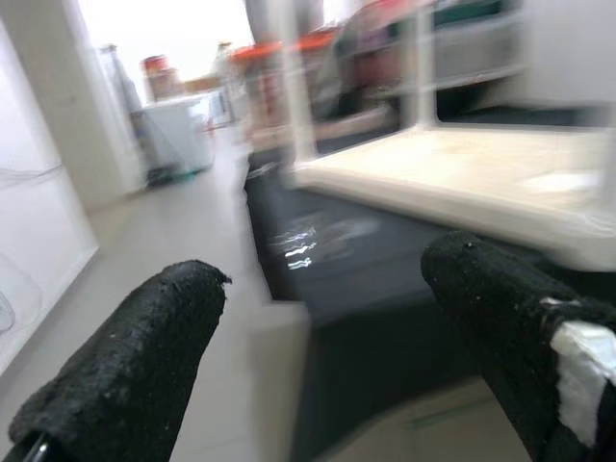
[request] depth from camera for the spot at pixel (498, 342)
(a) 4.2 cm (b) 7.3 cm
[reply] (b) 7.3 cm
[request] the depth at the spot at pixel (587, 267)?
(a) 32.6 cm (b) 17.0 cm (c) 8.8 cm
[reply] (a) 32.6 cm
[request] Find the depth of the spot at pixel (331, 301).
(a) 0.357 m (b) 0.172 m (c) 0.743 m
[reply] (a) 0.357 m
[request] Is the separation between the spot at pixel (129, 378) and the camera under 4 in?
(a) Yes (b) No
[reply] (a) Yes
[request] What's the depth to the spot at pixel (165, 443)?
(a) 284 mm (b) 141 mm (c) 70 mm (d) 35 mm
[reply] (c) 70 mm
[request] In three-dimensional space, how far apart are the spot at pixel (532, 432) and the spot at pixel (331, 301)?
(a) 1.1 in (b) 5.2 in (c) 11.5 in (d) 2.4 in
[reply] (c) 11.5 in
